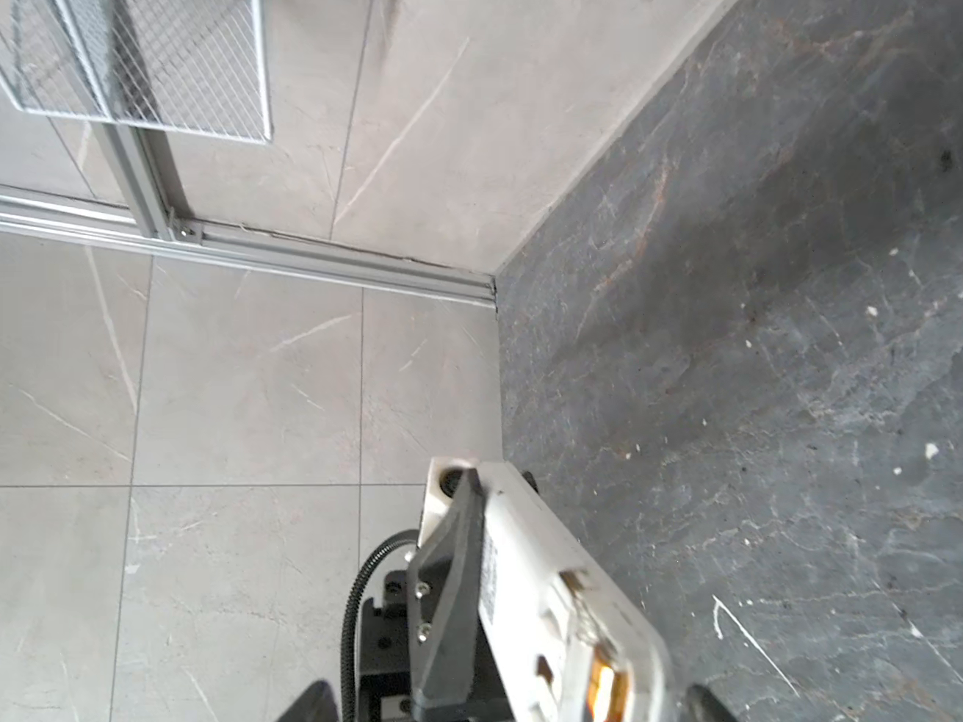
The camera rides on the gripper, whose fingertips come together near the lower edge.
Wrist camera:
Q1. What's the forward offset of the remote control near (560, 615) from the fingertips along the tool axis?
A1. 0.026 m.

Q2. Looking at the image, how far left or right of the fingertips is the remote control near (560, 615)?
A2. Right: 0.013 m.

